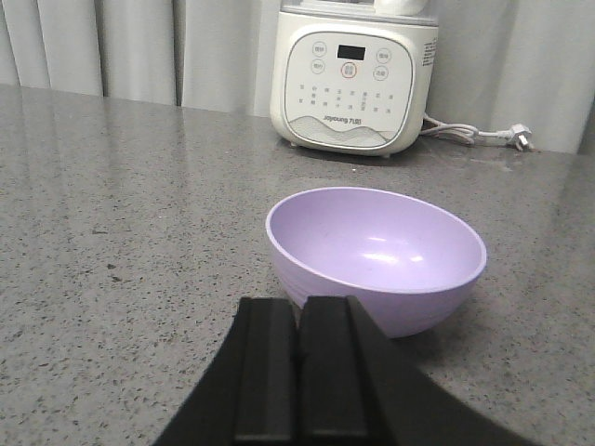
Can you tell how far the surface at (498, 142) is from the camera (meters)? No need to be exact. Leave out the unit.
0.70
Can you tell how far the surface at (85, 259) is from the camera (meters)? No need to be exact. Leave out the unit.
0.34
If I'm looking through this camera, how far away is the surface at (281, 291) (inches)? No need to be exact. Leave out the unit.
12
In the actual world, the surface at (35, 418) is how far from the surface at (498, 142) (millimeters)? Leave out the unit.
670
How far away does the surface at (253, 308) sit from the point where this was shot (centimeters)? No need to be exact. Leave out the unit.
10
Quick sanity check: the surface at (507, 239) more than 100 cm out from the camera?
No
